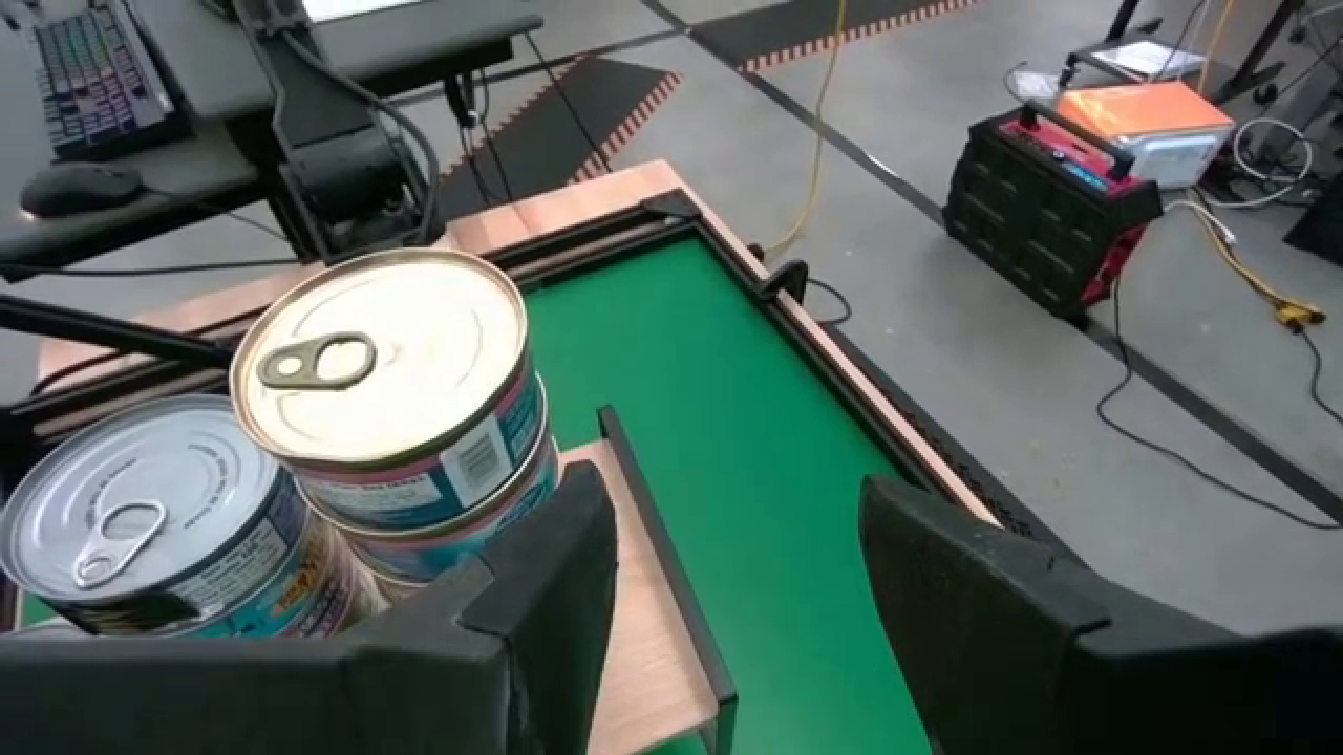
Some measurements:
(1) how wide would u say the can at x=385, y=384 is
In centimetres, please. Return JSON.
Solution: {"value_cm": 8.1}
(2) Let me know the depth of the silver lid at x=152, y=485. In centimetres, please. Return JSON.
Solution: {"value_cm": 24.0}
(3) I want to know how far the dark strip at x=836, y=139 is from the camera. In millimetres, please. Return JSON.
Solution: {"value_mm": 2761}
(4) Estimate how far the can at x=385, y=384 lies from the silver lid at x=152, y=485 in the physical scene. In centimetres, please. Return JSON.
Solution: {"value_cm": 11.7}
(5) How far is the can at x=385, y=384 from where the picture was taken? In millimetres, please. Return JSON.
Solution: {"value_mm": 198}
